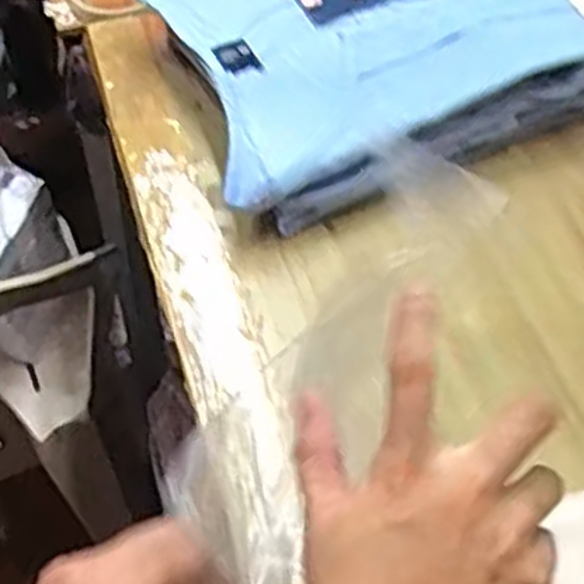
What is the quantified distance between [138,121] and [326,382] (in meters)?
0.24

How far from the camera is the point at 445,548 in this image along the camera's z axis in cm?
30.6

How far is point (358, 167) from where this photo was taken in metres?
0.57

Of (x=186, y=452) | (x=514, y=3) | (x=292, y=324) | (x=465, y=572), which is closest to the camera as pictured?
(x=465, y=572)

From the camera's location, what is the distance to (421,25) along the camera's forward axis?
607mm

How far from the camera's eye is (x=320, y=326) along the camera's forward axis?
1.797ft

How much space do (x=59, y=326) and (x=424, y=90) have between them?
2.155 ft

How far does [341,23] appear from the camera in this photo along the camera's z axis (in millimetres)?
614

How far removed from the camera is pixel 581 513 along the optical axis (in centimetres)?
44.8

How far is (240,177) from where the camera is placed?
559 mm

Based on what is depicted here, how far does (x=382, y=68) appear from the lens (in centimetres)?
59.1

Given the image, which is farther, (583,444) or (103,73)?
(103,73)

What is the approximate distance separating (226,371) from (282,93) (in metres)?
0.18

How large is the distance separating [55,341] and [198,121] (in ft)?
1.75

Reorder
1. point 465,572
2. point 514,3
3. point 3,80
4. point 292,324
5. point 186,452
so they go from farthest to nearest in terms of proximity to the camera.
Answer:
point 3,80
point 514,3
point 292,324
point 186,452
point 465,572

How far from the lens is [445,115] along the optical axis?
1.901 feet

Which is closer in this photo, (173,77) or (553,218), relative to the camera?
(553,218)

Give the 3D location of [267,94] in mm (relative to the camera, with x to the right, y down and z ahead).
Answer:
(-16, -127, 586)

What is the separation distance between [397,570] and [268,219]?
31.2 centimetres

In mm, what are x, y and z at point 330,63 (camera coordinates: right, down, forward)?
(25, -150, 596)

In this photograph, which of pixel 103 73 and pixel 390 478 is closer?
pixel 390 478

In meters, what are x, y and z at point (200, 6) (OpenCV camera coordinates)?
(-0.064, -0.199, 0.627)

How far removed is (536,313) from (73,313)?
2.262ft
